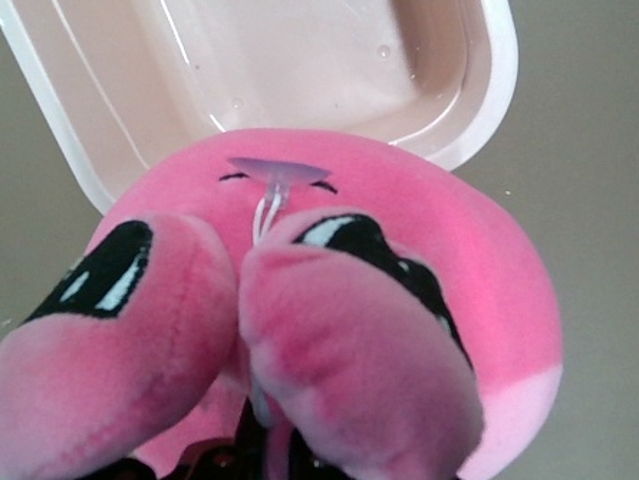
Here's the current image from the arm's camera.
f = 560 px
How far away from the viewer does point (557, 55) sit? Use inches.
15.1 in.
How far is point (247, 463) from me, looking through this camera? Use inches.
4.7 in.
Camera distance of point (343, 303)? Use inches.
4.3 in.
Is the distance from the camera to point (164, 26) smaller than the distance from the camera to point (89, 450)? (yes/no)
No.
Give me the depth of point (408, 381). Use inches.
4.0 in.
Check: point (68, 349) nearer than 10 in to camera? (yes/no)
Yes.
